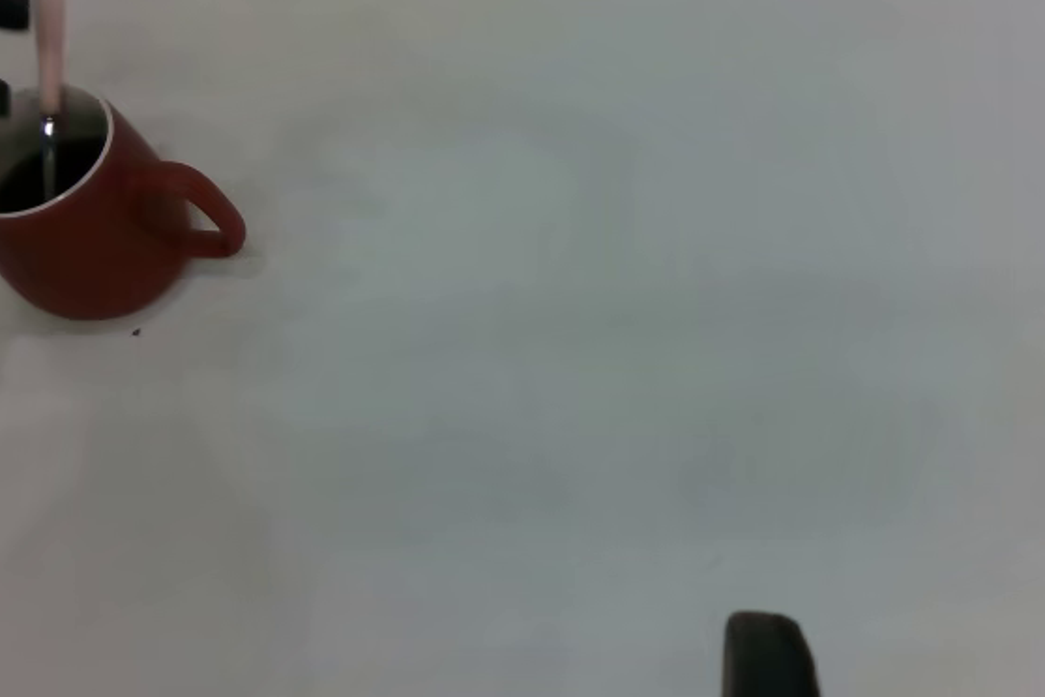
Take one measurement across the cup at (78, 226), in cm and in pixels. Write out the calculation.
True size ~ 10.0 cm
Edge pixels: (24, 298), (143, 141)
Apparent size = sqrt((143 - 24)**2 + (298 - 141)**2) = 197 px
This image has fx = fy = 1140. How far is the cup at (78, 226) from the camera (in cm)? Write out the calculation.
Distance from the camera = focal length * true size / apparent size = 1140 * 10.0 / 197 = 57.9 cm
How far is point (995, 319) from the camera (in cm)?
56.0
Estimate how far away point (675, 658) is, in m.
0.484
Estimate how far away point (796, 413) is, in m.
0.541
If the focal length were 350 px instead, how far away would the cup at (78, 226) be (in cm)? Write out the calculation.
Distance from the camera = focal length * true size / apparent size = 350 * 10.0 / 197 = 17.8 cm
